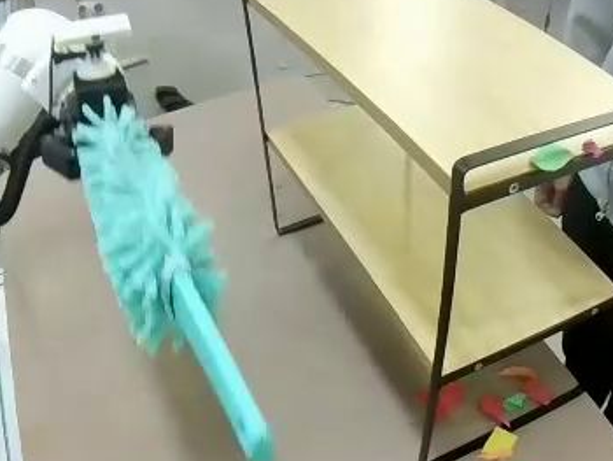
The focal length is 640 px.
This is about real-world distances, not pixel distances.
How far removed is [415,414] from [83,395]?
386mm

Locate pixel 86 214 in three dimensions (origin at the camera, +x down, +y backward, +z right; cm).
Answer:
(-3.0, -97.8, -34.8)

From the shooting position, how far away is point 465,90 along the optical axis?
438mm

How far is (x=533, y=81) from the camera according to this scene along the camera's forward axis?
0.437 metres

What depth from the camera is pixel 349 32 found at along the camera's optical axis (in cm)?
53.1

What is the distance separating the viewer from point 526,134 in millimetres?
389

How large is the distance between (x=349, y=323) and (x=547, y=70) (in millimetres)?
378

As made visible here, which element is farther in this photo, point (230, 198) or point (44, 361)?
point (230, 198)

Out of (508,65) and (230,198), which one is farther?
(230,198)

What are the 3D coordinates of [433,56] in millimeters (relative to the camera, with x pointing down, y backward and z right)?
(-136, -480, 99)

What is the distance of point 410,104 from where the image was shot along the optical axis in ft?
1.419

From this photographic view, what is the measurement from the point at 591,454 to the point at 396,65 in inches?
15.69

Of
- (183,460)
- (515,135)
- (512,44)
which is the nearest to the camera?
(515,135)

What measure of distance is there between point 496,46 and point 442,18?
7.1 centimetres

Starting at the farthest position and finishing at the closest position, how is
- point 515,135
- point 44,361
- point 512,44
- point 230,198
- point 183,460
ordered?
1. point 230,198
2. point 44,361
3. point 183,460
4. point 512,44
5. point 515,135

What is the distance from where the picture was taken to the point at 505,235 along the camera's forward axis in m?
0.555

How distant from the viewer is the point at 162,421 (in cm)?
66.2

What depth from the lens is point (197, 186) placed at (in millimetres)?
977

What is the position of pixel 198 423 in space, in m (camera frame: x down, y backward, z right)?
(0.204, -0.651, -0.114)

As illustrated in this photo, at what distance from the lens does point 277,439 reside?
623mm

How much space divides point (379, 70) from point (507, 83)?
9.6 centimetres

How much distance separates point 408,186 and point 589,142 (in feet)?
0.863

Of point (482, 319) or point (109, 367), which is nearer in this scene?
point (482, 319)
